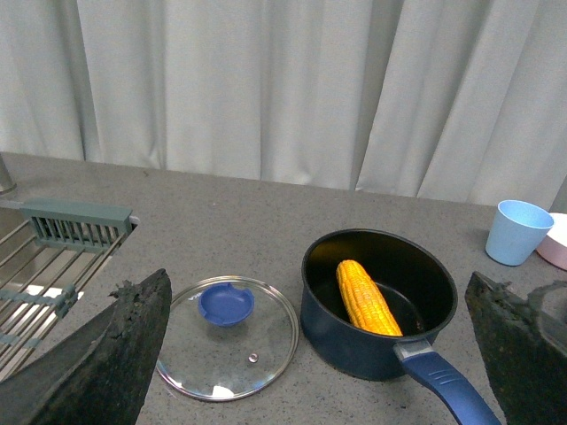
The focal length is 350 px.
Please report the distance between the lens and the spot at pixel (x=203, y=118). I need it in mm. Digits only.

677

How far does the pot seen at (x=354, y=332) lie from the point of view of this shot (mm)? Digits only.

333

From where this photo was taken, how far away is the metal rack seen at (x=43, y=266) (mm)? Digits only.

589

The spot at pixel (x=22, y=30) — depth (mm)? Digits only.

620

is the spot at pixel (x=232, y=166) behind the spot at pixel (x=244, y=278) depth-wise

Yes.

